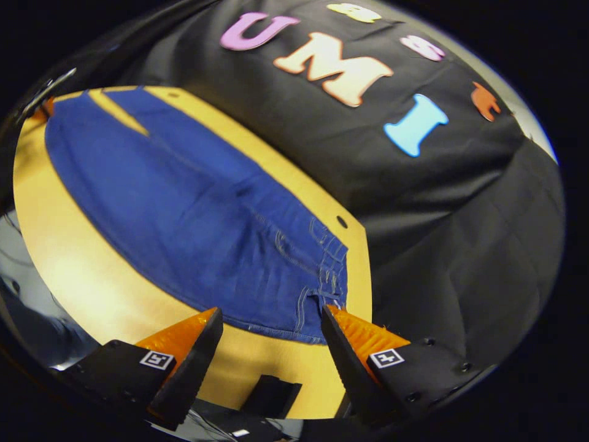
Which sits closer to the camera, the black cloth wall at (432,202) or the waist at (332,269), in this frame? The waist, it seems.
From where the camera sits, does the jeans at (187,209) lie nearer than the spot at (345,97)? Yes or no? Yes.
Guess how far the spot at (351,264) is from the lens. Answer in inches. Its depth is about 19.4 in.
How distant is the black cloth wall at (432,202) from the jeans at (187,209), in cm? I get 87.5 cm.
